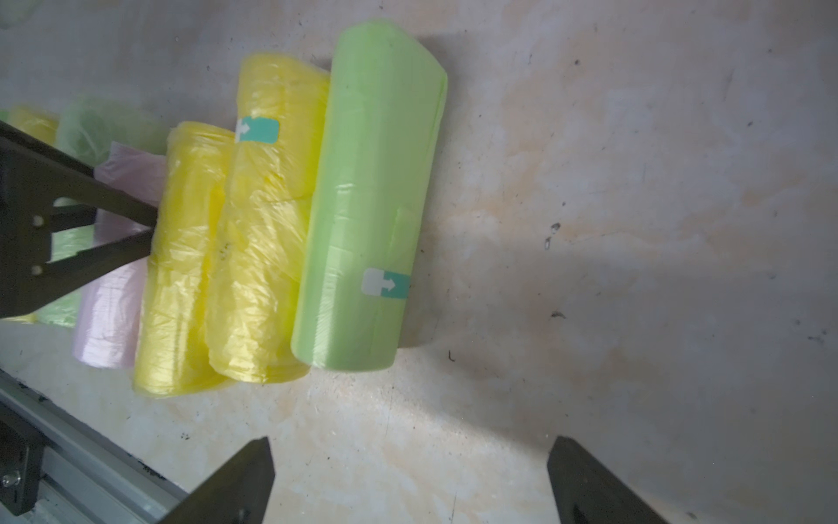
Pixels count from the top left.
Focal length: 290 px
> If the camera had to face away from the separate pink roll @ x=132, y=170, which way would it rotate, left or right?
Right.
> A puck slides from the yellow roll @ x=283, y=88 horizontally toward the right border of the image. Will it go over the image's central vertical line?
Yes.
> If a lamp at the camera lit two equally pale objects, which would get less light, the green roll @ x=388, y=90 or the separate pink roll @ x=132, y=170?
The separate pink roll.
> Moving from the separate pink roll @ x=132, y=170 to the green roll @ x=388, y=90, does the horizontal pixel coordinate increase?
Yes.
> If the camera's view of one object were obstructed by the other after lining them up, which would be doing the obstructing, the green roll @ x=388, y=90 or the separate pink roll @ x=132, y=170?
The green roll.
